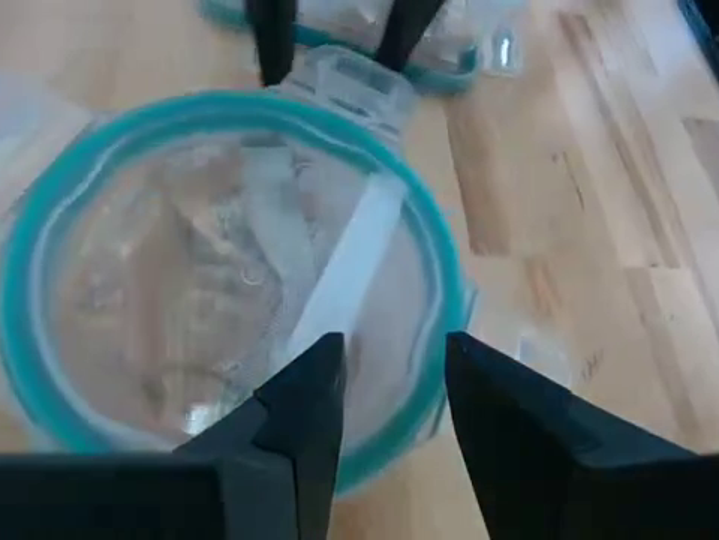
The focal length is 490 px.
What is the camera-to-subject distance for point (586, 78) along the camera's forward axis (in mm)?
337

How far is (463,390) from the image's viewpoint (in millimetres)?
93

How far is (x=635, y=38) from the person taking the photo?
37.4 centimetres

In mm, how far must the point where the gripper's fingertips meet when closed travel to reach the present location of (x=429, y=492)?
109

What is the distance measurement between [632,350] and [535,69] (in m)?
0.197

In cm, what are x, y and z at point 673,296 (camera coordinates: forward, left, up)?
(26.3, -17.1, -1.4)

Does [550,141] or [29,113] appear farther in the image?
[550,141]

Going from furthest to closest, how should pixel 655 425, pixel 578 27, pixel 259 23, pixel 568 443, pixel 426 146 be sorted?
pixel 578 27, pixel 426 146, pixel 655 425, pixel 259 23, pixel 568 443

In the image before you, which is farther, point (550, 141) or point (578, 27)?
point (578, 27)

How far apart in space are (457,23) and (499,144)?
0.264ft

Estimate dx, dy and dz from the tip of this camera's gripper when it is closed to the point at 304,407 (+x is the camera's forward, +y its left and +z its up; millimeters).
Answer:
(-40, 17, 0)

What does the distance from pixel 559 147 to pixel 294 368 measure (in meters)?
0.270

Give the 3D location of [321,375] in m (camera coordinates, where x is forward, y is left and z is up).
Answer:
(0.081, 0.006, -0.018)

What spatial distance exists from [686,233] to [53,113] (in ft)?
1.149

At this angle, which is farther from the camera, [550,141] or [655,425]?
[550,141]

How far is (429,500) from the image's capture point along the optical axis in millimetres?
191

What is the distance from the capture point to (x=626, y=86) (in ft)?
1.125

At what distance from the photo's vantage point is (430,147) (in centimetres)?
27.5

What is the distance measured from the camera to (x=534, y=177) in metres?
0.283

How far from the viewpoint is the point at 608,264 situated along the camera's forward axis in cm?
26.4

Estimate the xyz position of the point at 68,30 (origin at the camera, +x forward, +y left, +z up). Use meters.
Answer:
(0.256, 0.155, 0.127)

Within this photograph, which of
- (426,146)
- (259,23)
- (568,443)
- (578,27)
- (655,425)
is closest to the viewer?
(568,443)

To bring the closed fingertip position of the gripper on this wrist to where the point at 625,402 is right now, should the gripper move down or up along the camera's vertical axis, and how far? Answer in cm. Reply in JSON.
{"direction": "down", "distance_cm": 4.2}

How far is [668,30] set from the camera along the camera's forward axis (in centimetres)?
39.0

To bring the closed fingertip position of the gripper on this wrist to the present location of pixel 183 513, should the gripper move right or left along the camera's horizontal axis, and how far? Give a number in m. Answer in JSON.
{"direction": "left", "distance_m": 0.022}

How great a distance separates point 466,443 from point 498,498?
0.015 m

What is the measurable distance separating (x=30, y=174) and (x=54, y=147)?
0.017 metres
